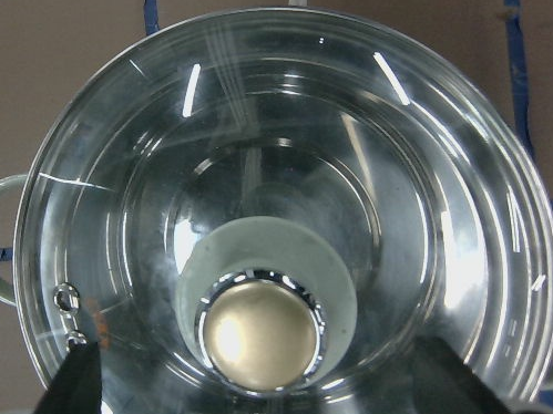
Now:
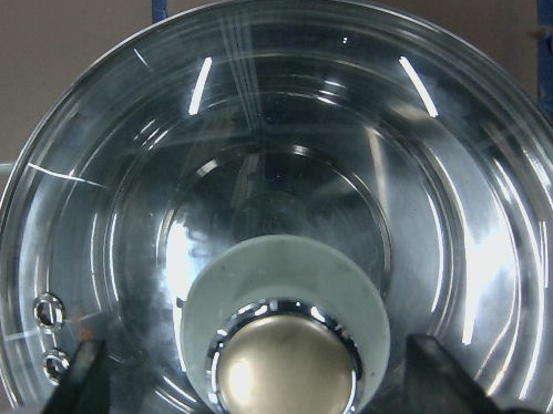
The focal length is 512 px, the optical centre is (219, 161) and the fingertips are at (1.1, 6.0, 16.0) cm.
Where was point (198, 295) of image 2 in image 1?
[189, 272]
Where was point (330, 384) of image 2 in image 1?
[299, 339]
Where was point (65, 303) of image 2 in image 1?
[82, 293]
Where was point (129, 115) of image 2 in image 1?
[126, 123]
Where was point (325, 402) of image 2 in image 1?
[295, 354]
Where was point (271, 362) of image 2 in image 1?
[247, 321]
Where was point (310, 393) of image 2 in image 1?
[282, 347]
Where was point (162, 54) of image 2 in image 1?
[152, 66]
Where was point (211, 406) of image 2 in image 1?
[208, 370]
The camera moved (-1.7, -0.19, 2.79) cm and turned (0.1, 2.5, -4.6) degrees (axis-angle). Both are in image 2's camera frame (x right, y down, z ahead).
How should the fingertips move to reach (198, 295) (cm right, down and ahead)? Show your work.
Match in image 1: (189, 272)
Lens distortion: small
Corrected for the turn = (189, 272) rotated by (-0.1, -2.5, 4.6) degrees = (158, 270)
Shift in x = 158 − 198 = -40 px
Pixels from centre = 158 − 219 = -61 px
Depth = (focal length × move right − pixels from centre × move ahead) ÷ shift = (512 × (-1.7) − (-61) × 2.79) ÷ (-40) = (-870.4 − (-170.19)) ÷ (-40) = -700.21 ÷ (-40) = 17.5 cm
Right of the camera = (x − centre x) × depth ÷ focal length = (198 − 219) × 17.5 ÷ 512 = -0.7 cm
Down from the camera = (y − centre y) × depth ÷ focal length = (295 − 161) × 17.5 ÷ 512 = 4.6 cm
From the fingertips = (right, down, depth) − fingertips = (-0.7, 4.6, 17.5) − (1.1, 6.0, 16.0) = (-1.8, -1.4, 1.5) cm
Between the fingers? no
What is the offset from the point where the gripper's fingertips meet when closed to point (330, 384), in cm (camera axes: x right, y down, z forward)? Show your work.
Match in image 1: (299, 339)
Lens distortion: small
Corrected for the turn = (299, 339) rotated by (-0.1, -2.5, 4.6) degrees = (262, 344)
Shift in x = 262 − 330 = -68 px
Pixels from centre = 262 − 219 = 43 px
Depth = (focal length × move right − pixels from centre × move ahead) ÷ shift = (512 × (-1.7) − 43 × 2.79) ÷ (-68) = (-870.4 − 119.97) ÷ (-68) = -990.37 ÷ (-68) = 14.6 cm
Right of the camera = (x − centre x) × depth ÷ focal length = (330 − 219) × 14.6 ÷ 512 = 3.2 cm
Down from the camera = (y − centre y) × depth ÷ focal length = (384 − 161) × 14.6 ÷ 512 = 6.4 cm
From the fingertips = (right, down, depth) − fingertips = (3.2, 6.4, 14.6) − (1.1, 6.0, 16.0) = (2.1, 0.4, -1.4) cm
Between the fingers? maybe
